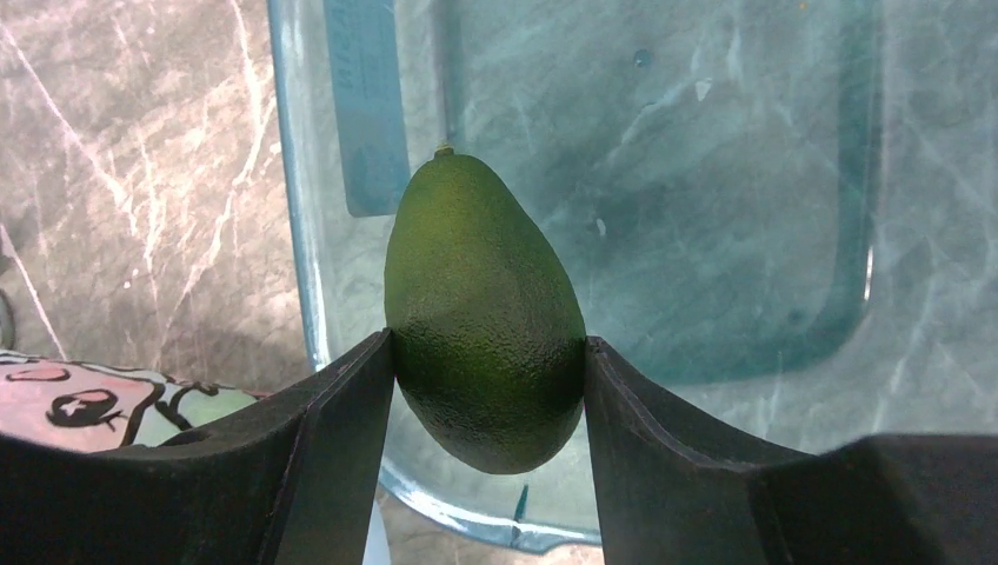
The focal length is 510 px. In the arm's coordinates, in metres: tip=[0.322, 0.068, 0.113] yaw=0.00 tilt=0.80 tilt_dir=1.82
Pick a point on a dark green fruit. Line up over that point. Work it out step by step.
Dark green fruit: pixel (483, 296)
Spot straight below the gripper: (488, 344)
Gap right in the picture ≈ 0.004 m
Gap up in the picture ≈ 0.016 m
Picture right, in the arm's axes = (cos(yaw), sin(yaw)) = (cos(0.00), sin(0.00)) = (1.000, 0.000)
Picture up, in the arm's axes = (-sin(yaw), cos(yaw)) = (0.000, 1.000)
Move = gap right × picture right + gap up × picture up = 0.004 × (1.000, 0.000) + 0.016 × (0.000, 1.000) = (0.004, 0.016) m
Target = tip + move = (0.322, 0.068) + (0.004, 0.016) = (0.326, 0.084) m
Length of the move = √(0.004² + 0.016²) = 0.016 m
Already lined up (within 0.02 m)? 0.016 < 0.02, so yes
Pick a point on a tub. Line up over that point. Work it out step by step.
Tub: pixel (300, 236)
Spot straight below the gripper: (488, 344)
Gap right in the picture ≈ -0.074 m
Gap up in the picture ≈ 0.031 m
Picture right, in the arm's axes = (cos(yaw), sin(yaw)) = (cos(0.00), sin(0.00)) = (1.000, 0.000)
Picture up, in the arm's axes = (-sin(yaw), cos(yaw)) = (0.000, 1.000)
Move = gap right × picture right + gap up × picture up = -0.074 × (1.000, 0.000) + 0.031 × (0.000, 1.000) = (-0.074, 0.031) m
Target = tip + move = (0.322, 0.068) + (-0.074, 0.031) = (0.248, 0.099) m
Length of the move = √((-0.074)² + 0.031²) = 0.080 m
Already lined up (within 0.02 m)? 0.080 ≥ 0.02, so no
